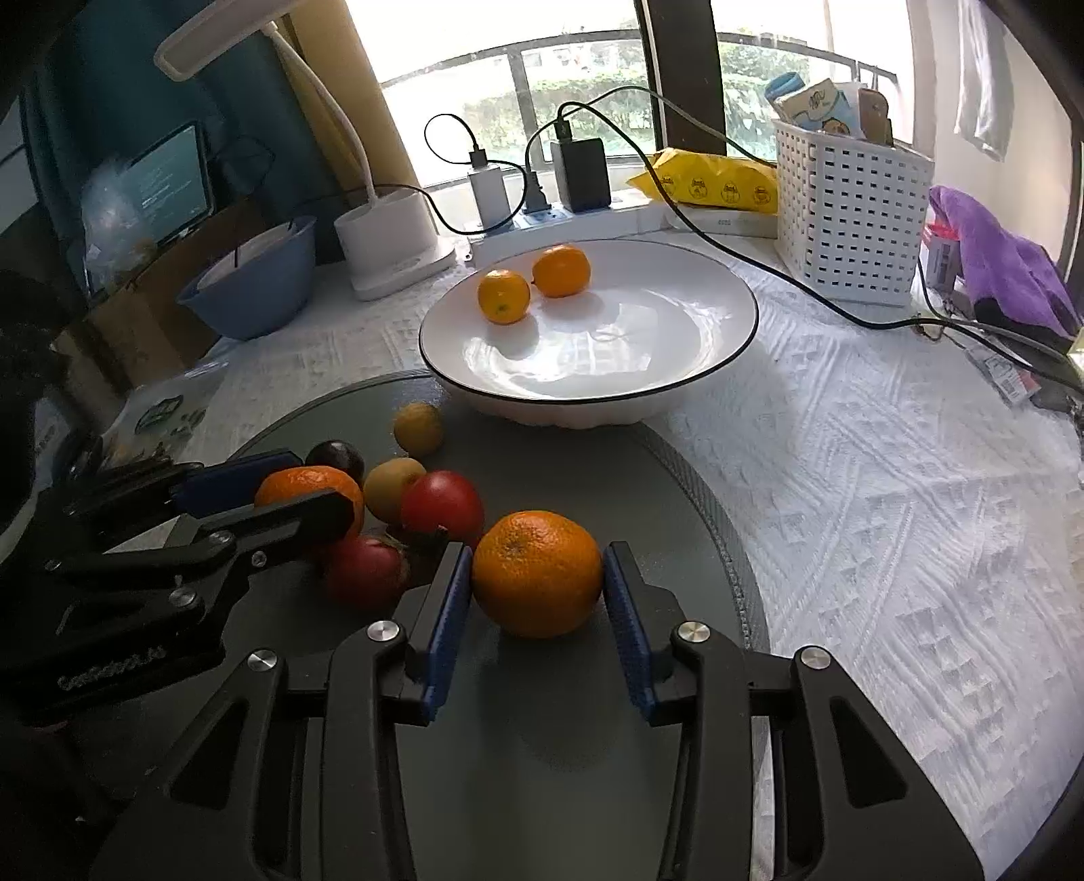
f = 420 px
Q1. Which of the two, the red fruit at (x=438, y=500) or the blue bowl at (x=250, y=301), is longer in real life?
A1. blue bowl

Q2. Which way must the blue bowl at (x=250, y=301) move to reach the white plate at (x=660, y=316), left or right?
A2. right

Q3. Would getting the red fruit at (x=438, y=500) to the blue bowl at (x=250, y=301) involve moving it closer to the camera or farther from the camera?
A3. farther

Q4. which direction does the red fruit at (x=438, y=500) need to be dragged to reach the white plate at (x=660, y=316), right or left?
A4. right

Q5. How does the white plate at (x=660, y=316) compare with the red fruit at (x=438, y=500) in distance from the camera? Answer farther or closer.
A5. farther

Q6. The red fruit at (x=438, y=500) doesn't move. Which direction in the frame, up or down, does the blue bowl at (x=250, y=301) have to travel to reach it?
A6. down

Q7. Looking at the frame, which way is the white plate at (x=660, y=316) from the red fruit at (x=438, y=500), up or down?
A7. up

